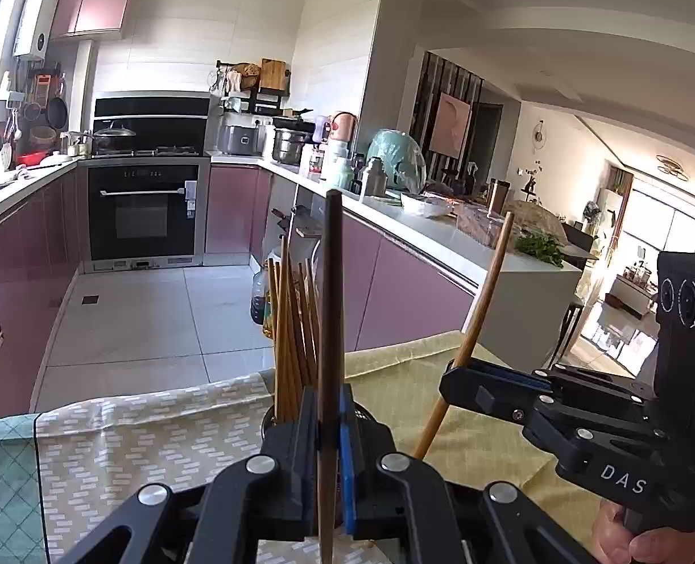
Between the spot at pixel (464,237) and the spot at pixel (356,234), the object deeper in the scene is the spot at pixel (356,234).
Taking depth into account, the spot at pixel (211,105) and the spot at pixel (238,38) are 2 ft apart.
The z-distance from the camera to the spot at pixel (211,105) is 8 ft.
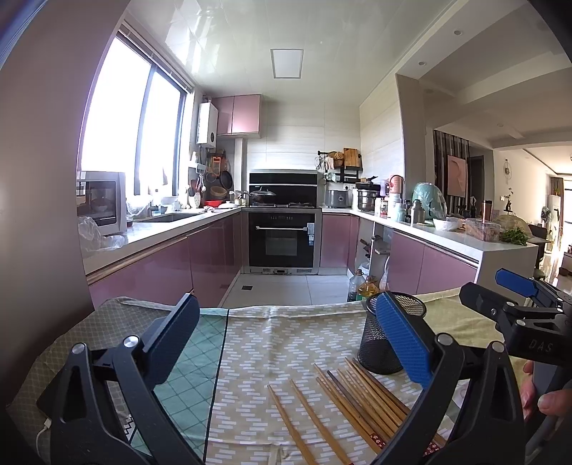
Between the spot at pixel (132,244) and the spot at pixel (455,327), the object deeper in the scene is the spot at pixel (132,244).
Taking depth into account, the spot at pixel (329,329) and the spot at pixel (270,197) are 8 ft apart.
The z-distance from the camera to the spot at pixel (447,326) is 1 ft.
